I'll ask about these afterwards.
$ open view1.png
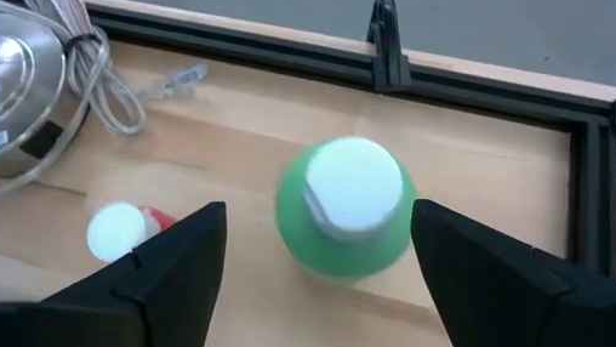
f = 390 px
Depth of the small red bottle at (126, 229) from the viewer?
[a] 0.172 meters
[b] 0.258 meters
a
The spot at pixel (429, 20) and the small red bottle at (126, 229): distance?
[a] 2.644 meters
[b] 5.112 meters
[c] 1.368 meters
c
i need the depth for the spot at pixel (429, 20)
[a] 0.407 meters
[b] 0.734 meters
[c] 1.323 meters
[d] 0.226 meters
c
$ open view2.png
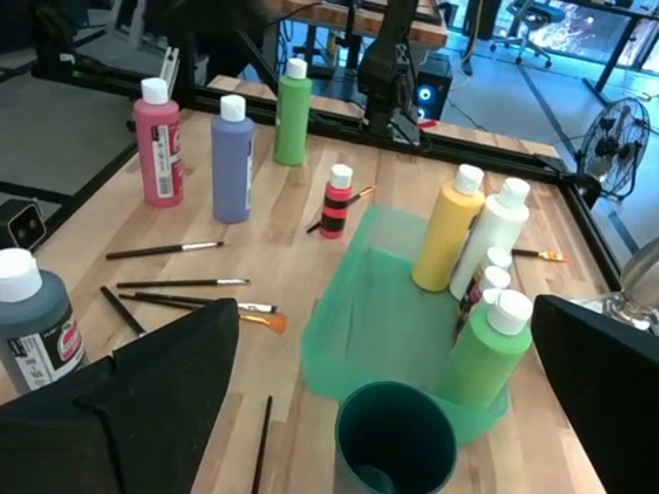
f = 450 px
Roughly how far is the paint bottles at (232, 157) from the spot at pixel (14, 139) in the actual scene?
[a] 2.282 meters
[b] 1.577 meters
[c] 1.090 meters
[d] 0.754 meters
a
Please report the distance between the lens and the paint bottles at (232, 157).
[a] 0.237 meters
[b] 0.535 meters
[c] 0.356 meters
b
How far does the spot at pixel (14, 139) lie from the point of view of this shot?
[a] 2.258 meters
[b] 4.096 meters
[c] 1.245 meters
a
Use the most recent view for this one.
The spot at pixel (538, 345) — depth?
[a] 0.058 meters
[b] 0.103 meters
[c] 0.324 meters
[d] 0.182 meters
b
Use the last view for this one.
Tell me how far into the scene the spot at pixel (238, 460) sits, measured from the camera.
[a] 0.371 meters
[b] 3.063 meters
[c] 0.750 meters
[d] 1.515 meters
a
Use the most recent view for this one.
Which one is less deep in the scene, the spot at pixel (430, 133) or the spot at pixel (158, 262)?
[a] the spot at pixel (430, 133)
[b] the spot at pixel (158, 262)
b
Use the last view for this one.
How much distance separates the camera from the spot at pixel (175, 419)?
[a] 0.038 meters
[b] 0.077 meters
b
